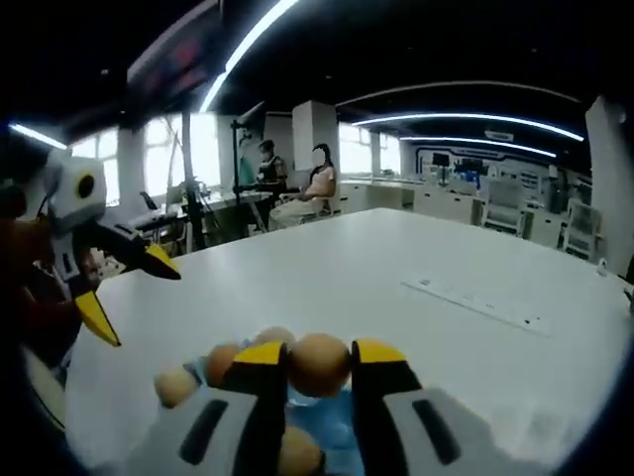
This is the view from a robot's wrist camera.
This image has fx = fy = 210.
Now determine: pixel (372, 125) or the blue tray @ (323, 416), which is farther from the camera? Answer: pixel (372, 125)
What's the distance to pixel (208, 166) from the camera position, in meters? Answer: 3.649
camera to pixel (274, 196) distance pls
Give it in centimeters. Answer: 232.3
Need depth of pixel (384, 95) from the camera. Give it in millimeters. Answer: 3335
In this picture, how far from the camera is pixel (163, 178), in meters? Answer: 3.017
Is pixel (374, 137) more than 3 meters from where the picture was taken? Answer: yes
